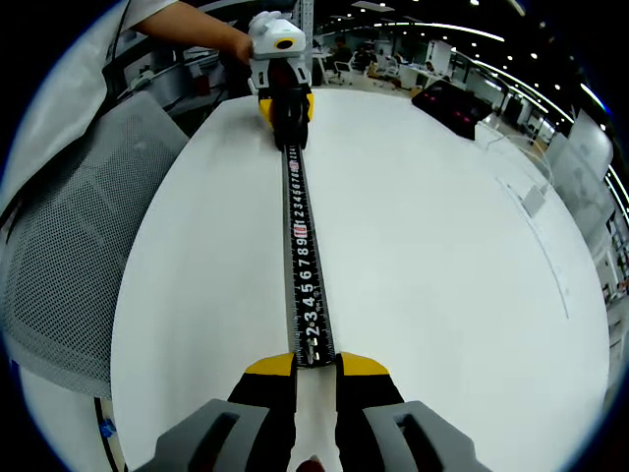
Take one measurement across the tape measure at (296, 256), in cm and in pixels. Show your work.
Real span ≈ 2.5 cm
Endpoints: (285, 258), (317, 253)
Apparent span = sqrt((317 - 285)^2 + (258 - 253)^2) = 32 px
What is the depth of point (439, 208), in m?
0.196
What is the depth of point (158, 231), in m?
0.174
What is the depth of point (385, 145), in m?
0.278
